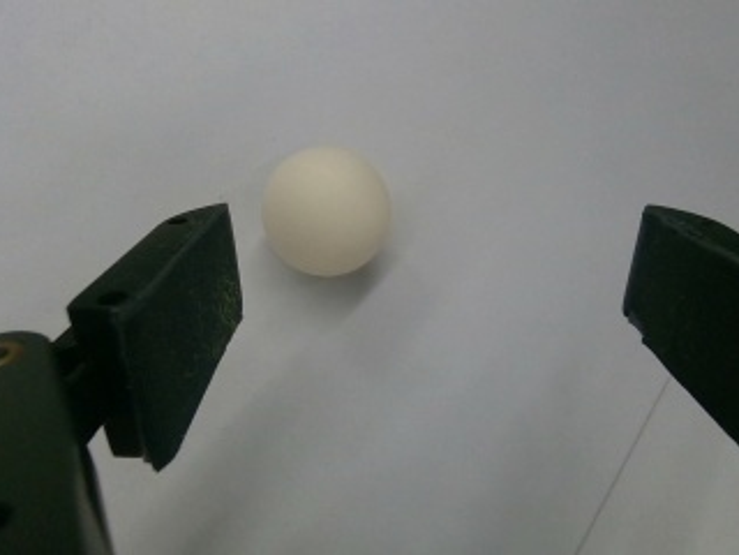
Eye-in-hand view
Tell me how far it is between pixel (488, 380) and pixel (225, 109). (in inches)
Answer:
5.5 in
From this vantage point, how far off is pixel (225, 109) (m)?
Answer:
0.194 m
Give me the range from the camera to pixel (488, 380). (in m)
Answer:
0.163 m
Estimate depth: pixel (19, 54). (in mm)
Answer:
192 mm
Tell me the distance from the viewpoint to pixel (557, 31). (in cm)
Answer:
25.3 cm
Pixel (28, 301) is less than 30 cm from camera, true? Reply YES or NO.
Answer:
YES
